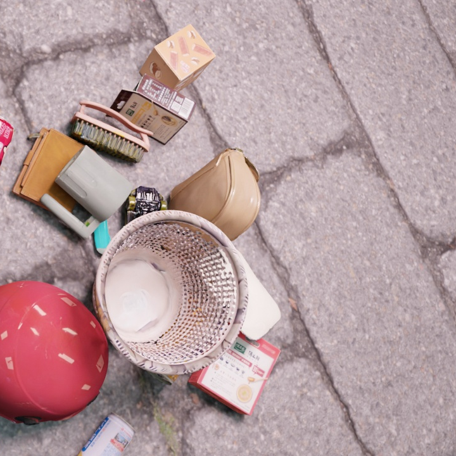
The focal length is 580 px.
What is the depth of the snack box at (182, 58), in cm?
107.2
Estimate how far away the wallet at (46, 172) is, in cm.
98.4
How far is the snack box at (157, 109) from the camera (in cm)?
102.2
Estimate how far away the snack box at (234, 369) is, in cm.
100.6
